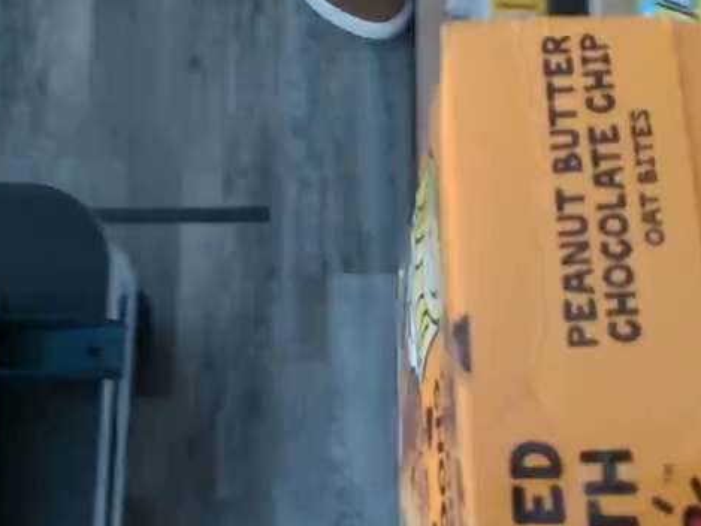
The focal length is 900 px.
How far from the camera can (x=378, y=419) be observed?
1.01m

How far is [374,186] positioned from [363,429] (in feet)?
0.95

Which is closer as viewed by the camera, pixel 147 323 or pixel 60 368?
pixel 60 368

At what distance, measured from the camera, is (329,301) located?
1.05m

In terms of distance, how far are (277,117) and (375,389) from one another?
13.87 inches

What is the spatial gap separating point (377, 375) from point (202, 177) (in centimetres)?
31.6

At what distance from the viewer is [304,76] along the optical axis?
1118mm

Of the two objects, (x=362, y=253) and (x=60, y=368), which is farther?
(x=362, y=253)

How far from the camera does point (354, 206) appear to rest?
3.534 ft

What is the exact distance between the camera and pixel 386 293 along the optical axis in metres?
1.05

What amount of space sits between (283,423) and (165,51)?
18.94 inches

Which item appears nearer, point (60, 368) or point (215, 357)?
point (60, 368)

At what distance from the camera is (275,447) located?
100.5cm

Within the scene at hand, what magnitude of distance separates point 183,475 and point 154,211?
12.04 inches

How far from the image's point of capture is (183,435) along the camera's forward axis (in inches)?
39.66

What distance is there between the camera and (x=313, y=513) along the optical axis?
989 mm

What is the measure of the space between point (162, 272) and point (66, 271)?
34.8 cm

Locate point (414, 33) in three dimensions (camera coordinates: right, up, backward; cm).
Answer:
(8.1, 29.0, -113.1)

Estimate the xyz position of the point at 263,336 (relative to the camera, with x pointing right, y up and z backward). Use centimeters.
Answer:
(-9.9, -8.5, -103.6)

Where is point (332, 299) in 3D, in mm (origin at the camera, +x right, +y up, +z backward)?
(-21, -43, -1048)

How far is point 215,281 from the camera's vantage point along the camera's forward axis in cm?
105.1
